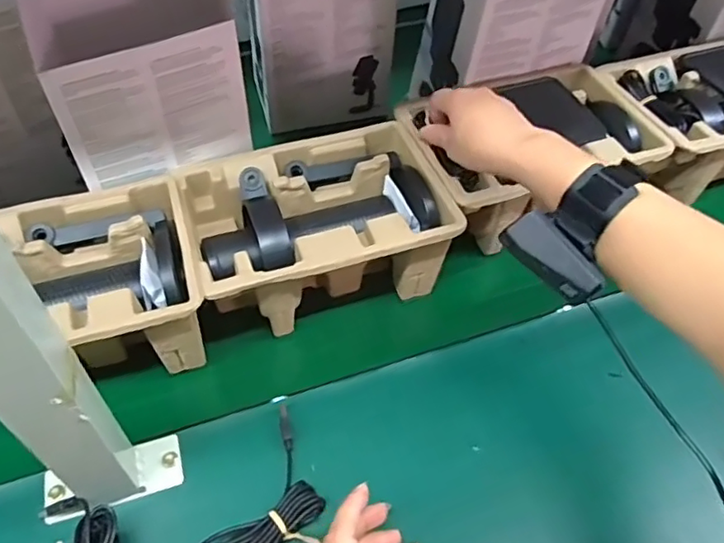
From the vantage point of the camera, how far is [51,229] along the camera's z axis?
46.9 cm

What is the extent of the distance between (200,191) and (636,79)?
0.46 metres

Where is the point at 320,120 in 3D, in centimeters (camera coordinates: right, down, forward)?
(-5.1, -18.3, 69.4)

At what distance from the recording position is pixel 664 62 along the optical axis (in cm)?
64.9

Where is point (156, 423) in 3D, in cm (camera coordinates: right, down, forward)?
(-18.7, 13.6, 53.1)

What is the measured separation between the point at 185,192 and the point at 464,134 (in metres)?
0.24

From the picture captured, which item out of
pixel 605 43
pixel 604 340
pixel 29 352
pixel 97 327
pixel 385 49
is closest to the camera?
pixel 29 352

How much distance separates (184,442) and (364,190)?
10.47 inches

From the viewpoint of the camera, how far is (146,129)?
46.5 centimetres

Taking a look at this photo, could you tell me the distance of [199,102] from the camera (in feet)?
1.56

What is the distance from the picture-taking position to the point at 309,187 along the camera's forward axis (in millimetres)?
528

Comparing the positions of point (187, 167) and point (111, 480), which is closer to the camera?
point (111, 480)

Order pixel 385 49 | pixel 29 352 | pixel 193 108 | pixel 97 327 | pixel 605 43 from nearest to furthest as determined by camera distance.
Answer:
pixel 29 352 → pixel 97 327 → pixel 193 108 → pixel 385 49 → pixel 605 43

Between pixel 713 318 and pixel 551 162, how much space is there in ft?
0.46

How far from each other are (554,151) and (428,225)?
13.1 centimetres

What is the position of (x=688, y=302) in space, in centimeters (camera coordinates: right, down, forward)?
(19.7, 1.7, 37.6)

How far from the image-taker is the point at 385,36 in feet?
2.10

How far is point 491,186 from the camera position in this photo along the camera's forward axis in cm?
51.5

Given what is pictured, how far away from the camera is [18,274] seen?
26.7cm

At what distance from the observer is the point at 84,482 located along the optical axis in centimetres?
38.7

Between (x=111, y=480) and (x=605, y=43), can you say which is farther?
(x=605, y=43)

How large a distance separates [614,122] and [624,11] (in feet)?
1.00

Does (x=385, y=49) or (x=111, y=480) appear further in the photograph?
(x=385, y=49)
